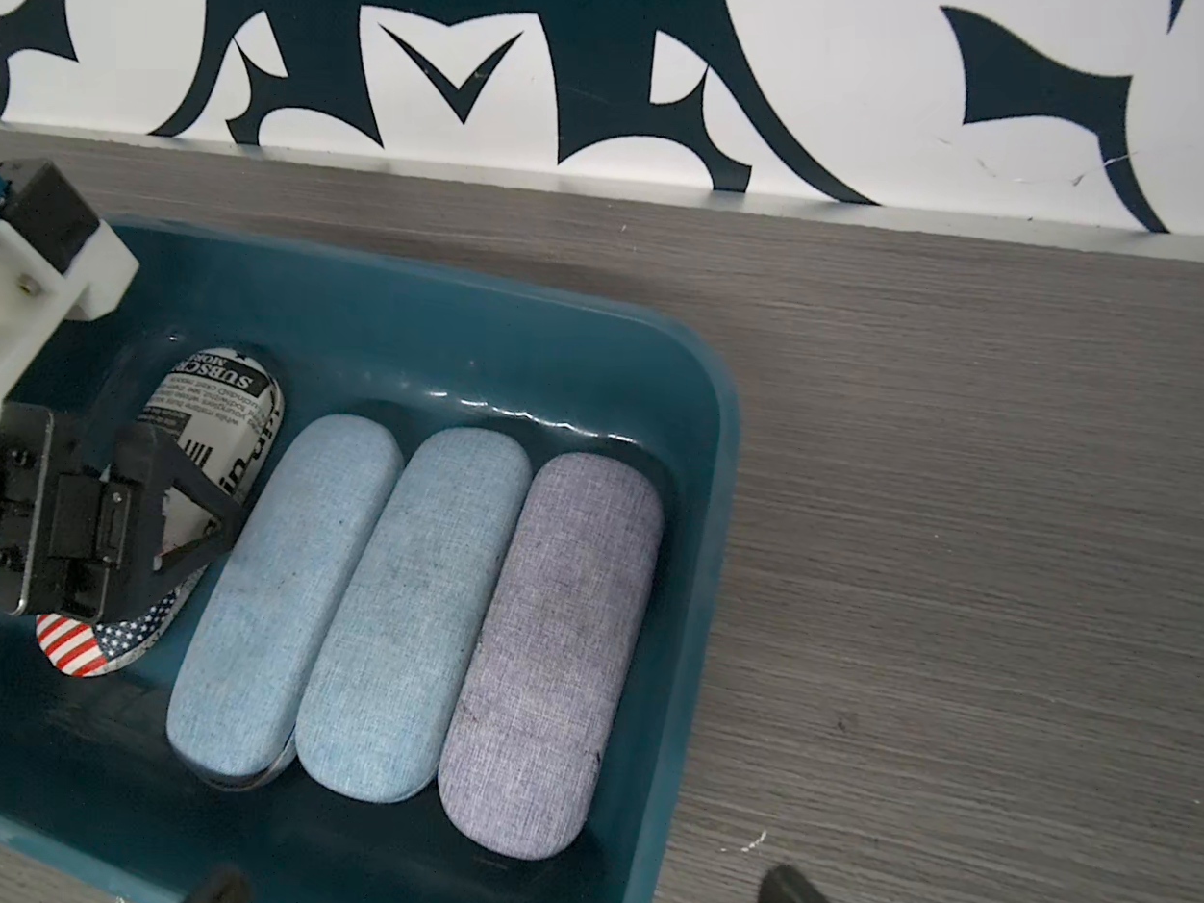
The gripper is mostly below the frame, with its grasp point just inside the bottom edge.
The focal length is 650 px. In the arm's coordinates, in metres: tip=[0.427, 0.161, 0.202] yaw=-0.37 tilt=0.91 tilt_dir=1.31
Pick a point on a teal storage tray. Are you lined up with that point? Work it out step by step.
Teal storage tray: at (699, 585)
Spot straight below the gripper: (577, 872)
Error right in the picture ≈ 0.048 m
Error up in the picture ≈ 0.085 m
Picture right, in the arm's axes = (cos(yaw), sin(yaw)) = (cos(-0.37), sin(-0.37)) = (0.932, -0.362)
Picture up, in the arm's axes = (-sin(yaw), cos(yaw)) = (0.362, 0.932)
Move = error right × picture right + error up × picture up = 0.048 × (0.932, -0.362) + 0.085 × (0.362, 0.932) = (0.076, 0.062) m
Target = tip + move = (0.427, 0.161) + (0.076, 0.062) = (0.503, 0.223) m
Distance to move = √(0.076² + 0.062²) = 0.098 m
Lined up (within 0.02 m)? 0.098 ≥ 0.02, so no
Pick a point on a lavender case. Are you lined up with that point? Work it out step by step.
Lavender case: at (552, 647)
Spot straight below the gripper: (577, 872)
Error right in the picture ≈ -0.006 m
Error up in the picture ≈ 0.073 m
Picture right, in the arm's axes = (cos(yaw), sin(yaw)) = (cos(-0.37), sin(-0.37)) = (0.932, -0.362)
Picture up, in the arm's axes = (-sin(yaw), cos(yaw)) = (0.362, 0.932)
Move = error right × picture right + error up × picture up = -0.006 × (0.932, -0.362) + 0.073 × (0.362, 0.932) = (0.021, 0.070) m
Target = tip + move = (0.427, 0.161) + (0.021, 0.070) = (0.448, 0.231) m
Distance to move = √(0.021² + 0.070²) = 0.073 m
Lined up (within 0.02 m)? 0.073 ≥ 0.02, so no
